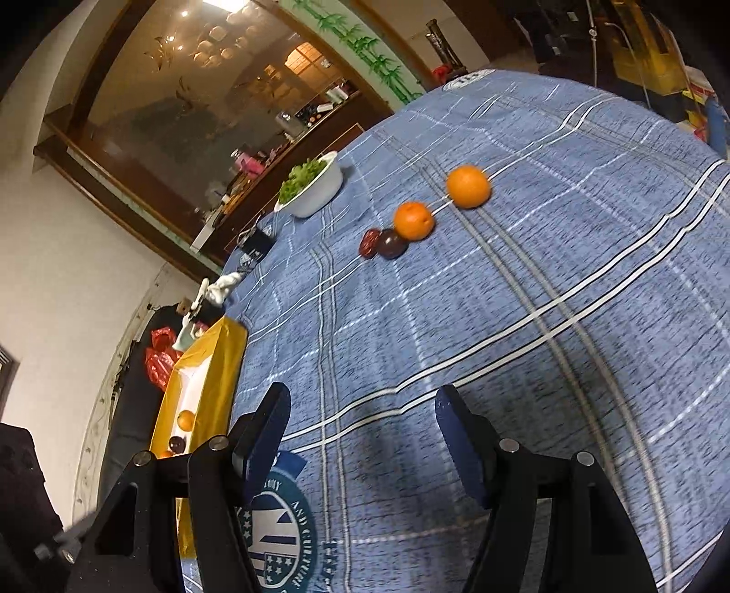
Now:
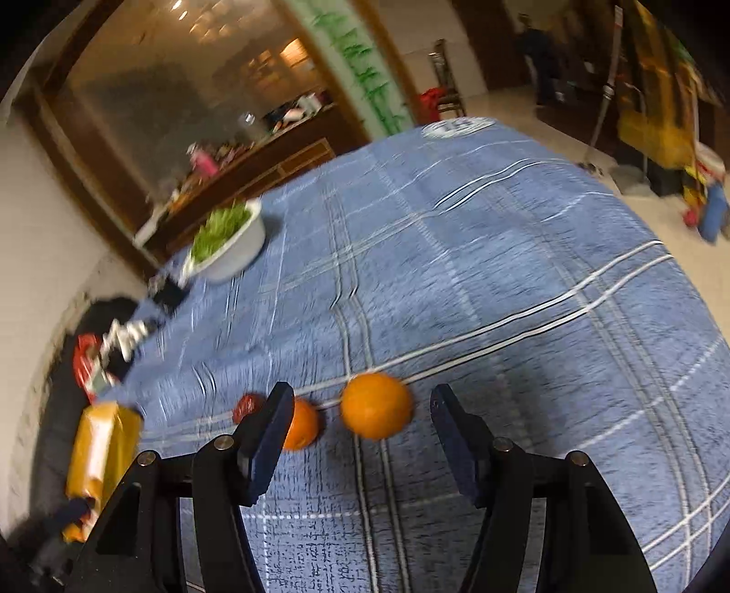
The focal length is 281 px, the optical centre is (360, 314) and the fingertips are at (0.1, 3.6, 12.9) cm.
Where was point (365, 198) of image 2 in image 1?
[418, 131]
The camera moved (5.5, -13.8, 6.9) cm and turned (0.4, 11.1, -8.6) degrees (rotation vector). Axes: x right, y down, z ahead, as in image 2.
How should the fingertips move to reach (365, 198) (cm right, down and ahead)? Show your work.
Same point in image 1: (418, 131)
Lens distortion: too large to triangulate
Depth by eye ≈ 32.1 cm
Right of the camera ≈ 0.6 cm
Down from the camera ≈ -14.2 cm
Offset = (right, down, depth) - fingertips = (0.6, -14.2, 32.1) - (0.1, 3.6, 12.9) = (0.5, -17.8, 19.2) cm
Between the fingers? no
